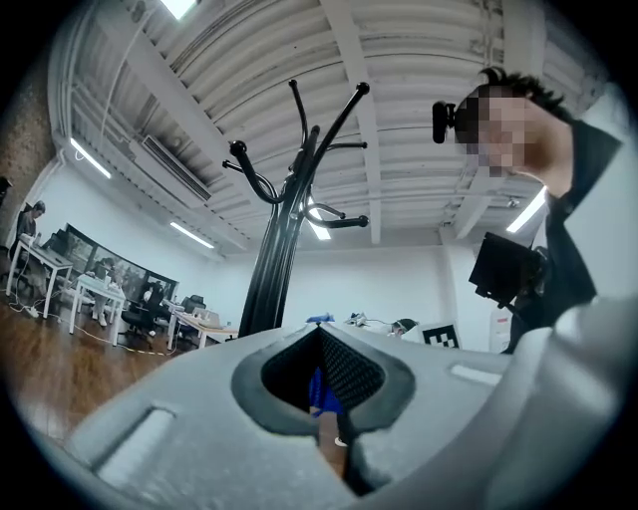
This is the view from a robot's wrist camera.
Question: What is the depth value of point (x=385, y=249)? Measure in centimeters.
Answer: It's 280.9 cm away.

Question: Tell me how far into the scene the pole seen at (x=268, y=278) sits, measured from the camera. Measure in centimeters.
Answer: 19.6 cm.

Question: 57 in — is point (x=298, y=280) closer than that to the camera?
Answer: no

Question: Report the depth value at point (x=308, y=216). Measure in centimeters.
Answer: Approximately 25.8 cm.

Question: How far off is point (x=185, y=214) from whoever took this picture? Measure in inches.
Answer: That's 120.3 in.

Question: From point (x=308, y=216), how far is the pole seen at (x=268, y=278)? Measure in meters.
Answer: Around 0.125 m.

